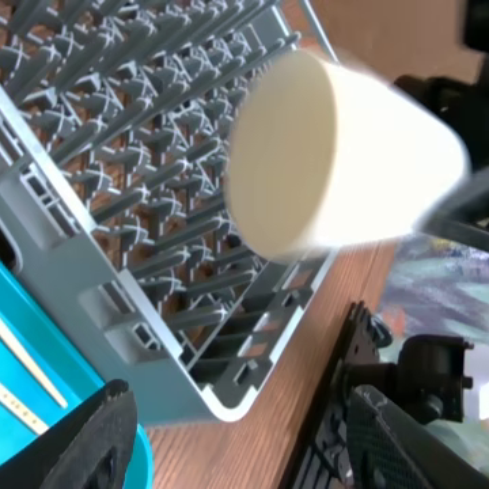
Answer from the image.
**The small white cup at pixel <364, 201> — how far ahead of the fingertips along the approach axis? A rough figure will do. Tell me briefly.**
77 millimetres ahead.

**What would it take, sideways and vertically, for the arm to point at the grey dish rack at pixel <74, 95>? A rough figure will do. Tell me briefly.**
Shift it 143 millimetres left and 23 millimetres up.

**Which way is the small white cup at pixel <364, 201>, left or right of the gripper jaws? Tell me briefly.**
Easy: right.

**Along the gripper's axis, how far is the grey dish rack at pixel <74, 95> ahead of the jaws? A rough figure will do. Tell me briefly.**
320 millimetres ahead.

**From the camera's perspective on the wrist, up or down to point at the small white cup at pixel <364, 201>? Tell me briefly.**
Up from the camera's view.

